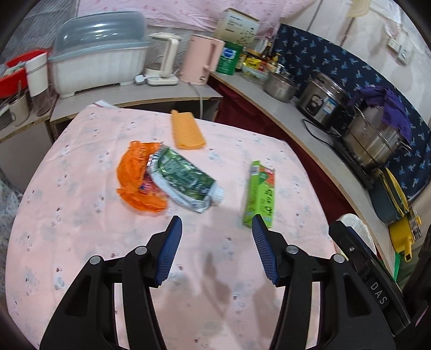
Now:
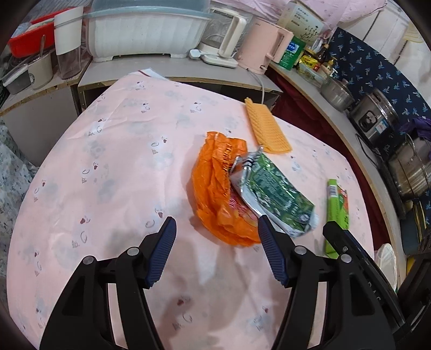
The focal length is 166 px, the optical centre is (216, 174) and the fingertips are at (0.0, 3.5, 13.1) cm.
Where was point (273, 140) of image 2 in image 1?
[189, 139]
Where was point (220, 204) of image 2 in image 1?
[136, 187]
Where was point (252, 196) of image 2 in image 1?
[162, 180]
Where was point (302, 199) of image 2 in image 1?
[206, 177]
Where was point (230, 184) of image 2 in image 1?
[145, 173]
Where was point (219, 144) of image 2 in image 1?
[136, 148]
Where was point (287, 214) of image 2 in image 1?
[190, 190]
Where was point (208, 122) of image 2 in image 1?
[139, 135]
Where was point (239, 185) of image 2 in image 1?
[150, 173]
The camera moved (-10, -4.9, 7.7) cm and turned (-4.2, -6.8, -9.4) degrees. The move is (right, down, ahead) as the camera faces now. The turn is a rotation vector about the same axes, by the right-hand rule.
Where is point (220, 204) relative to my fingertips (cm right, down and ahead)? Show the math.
Match in image 1: (136, 187)
Lens distortion: too large to triangulate
Depth ~ 14.5 cm
Right of the camera = (x - centre x) * depth / focal length = (220 - 216) * 14.5 / 166 = 0.3 cm
Down from the camera = (y - centre y) * depth / focal length = (204 - 174) * 14.5 / 166 = 2.6 cm
Offset = (right, down, depth) - fingertips = (0.3, 2.6, 14.5) - (0.0, 3.5, 13.1) = (0.3, -0.9, 1.4) cm
Between the fingers? no
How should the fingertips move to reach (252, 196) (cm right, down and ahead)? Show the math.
Match in image 1: (162, 180)
Lens distortion: small
Without the rotation = (162, 180) rotated by (4.2, 6.8, 9.4) degrees = (184, 161)
Shift in x = 184 - 252 = -68 px
Pixels from centre = 184 - 216 = -32 px
Depth = (focal length * move right - pixels from centre * move ahead) / shift = (166 * (-10) - (-32) * 7.7) / (-68) = (-1660 - (-246.4)) / (-68) = -1413.6 / (-68) = 20.8 cm
Right of the camera = (x - centre x) * depth / focal length = (252 - 216) * 20.8 / 166 = 4.5 cm
Down from the camera = (y - centre y) * depth / focal length = (196 - 174) * 20.8 / 166 = 2.8 cm
Offset = (right, down, depth) - fingertips = (4.5, 2.8, 20.8) - (0.0, 3.5, 13.1) = (4.5, -0.7, 7.7) cm
Between the fingers? no
